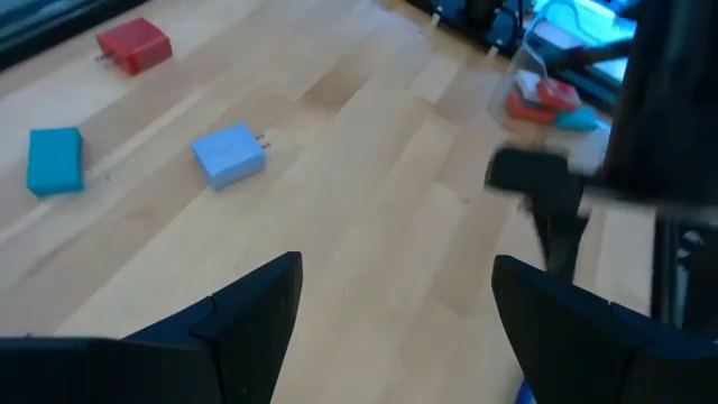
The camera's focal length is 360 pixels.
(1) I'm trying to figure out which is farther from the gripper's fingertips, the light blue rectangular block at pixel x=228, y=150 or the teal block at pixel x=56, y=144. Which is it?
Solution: The teal block.
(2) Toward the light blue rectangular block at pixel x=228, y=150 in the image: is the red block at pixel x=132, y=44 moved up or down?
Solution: Down.
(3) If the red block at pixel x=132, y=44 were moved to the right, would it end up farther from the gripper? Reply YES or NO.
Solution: NO.
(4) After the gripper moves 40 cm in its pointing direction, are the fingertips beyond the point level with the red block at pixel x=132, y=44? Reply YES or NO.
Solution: YES.
